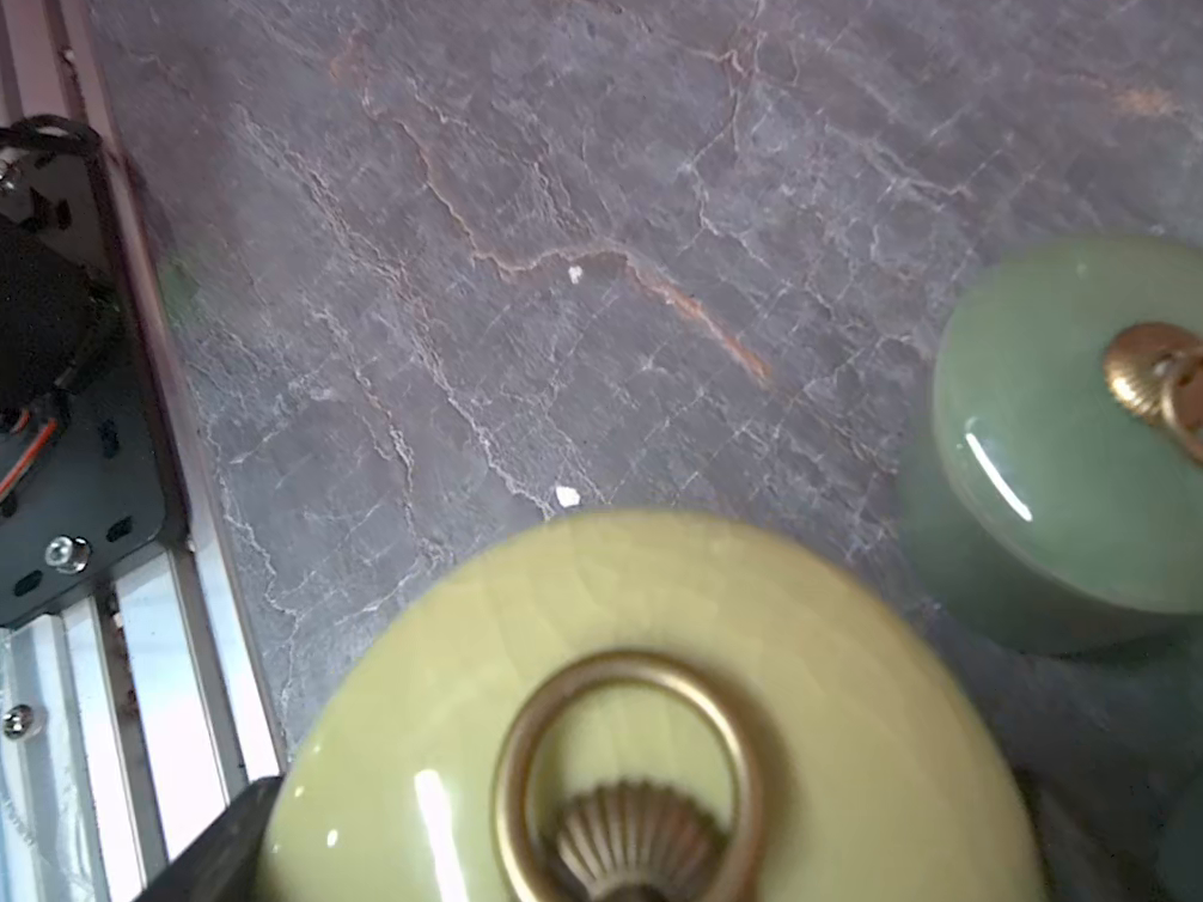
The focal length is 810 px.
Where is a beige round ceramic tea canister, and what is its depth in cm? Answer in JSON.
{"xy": [646, 849], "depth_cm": 6.9}
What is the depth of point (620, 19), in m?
0.357
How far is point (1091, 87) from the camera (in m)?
0.305
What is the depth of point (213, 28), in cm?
40.0
